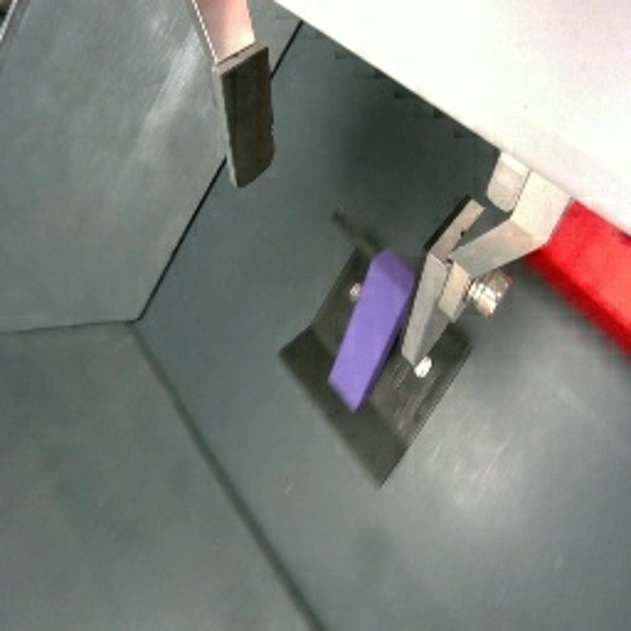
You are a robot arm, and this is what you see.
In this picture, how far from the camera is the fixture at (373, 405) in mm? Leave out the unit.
333
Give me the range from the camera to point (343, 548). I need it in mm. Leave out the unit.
341
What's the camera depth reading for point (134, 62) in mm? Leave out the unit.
378
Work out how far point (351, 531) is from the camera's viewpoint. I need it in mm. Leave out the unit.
339
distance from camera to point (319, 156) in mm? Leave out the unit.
381
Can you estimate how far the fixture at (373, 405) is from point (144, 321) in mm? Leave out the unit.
284
